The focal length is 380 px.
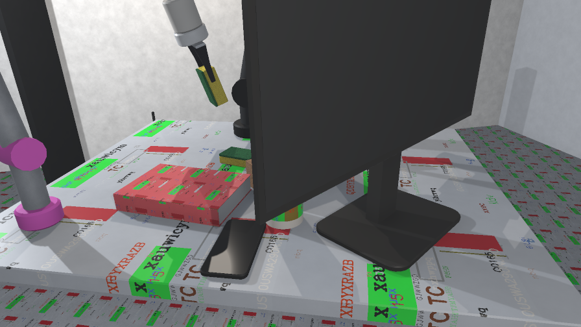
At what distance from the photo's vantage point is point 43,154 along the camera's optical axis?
63.2cm

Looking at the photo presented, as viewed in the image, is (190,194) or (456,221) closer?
(456,221)

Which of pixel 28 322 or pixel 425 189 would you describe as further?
pixel 28 322

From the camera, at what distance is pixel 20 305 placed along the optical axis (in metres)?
1.574

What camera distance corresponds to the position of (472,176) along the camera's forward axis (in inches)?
32.38

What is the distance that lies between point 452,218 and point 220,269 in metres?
0.397

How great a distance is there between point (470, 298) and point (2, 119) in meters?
0.724

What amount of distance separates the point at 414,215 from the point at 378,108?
0.236m

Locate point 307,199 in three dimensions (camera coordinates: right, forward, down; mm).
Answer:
(20, 460, 44)

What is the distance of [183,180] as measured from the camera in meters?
0.749

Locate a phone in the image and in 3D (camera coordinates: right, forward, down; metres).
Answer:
(234,250), at (-0.086, 0.578, 0.133)

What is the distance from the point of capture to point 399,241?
59.0 centimetres

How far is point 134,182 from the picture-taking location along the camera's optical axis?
2.435 feet

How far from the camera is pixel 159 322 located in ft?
4.836

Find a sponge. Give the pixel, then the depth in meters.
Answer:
(212, 87), 0.963 meters

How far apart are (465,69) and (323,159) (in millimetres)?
403

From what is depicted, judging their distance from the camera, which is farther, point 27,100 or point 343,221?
point 27,100

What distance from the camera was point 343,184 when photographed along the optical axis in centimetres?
79.6

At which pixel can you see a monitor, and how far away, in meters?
(357, 109), 0.484 meters

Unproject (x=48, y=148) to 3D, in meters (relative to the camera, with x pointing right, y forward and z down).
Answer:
(-1.603, 2.500, -0.101)
